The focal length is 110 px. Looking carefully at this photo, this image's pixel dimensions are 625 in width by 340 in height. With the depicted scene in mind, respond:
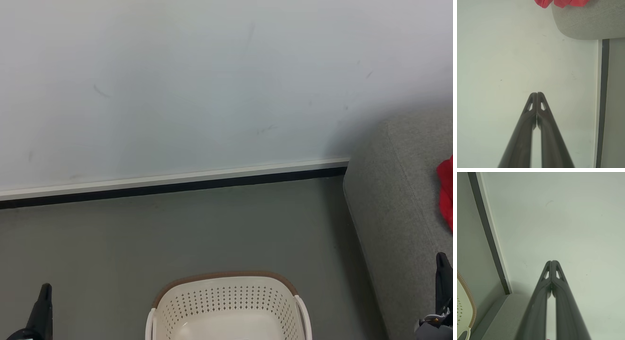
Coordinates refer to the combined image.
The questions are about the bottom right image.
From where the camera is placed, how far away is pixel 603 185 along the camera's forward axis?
419 millimetres

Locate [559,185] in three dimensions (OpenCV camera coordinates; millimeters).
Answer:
(78, -290, 468)

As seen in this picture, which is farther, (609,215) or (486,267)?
(486,267)

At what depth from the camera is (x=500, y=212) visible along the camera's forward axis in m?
0.59

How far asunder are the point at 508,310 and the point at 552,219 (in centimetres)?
54.2

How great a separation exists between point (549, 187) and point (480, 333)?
2.450 feet

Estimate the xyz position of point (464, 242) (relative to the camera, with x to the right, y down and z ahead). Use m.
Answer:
(-0.357, -0.065, 0.557)

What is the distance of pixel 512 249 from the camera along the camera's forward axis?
2.331ft

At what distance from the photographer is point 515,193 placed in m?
0.52

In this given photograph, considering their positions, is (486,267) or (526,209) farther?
(486,267)

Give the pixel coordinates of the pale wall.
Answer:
(610,230)

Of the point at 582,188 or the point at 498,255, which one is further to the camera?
the point at 498,255

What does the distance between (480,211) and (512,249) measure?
0.823 ft

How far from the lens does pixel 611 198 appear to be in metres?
0.42

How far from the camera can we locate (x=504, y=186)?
511 mm

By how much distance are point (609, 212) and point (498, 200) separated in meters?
0.49

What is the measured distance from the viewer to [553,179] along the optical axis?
45.9 centimetres

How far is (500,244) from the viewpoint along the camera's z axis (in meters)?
0.71
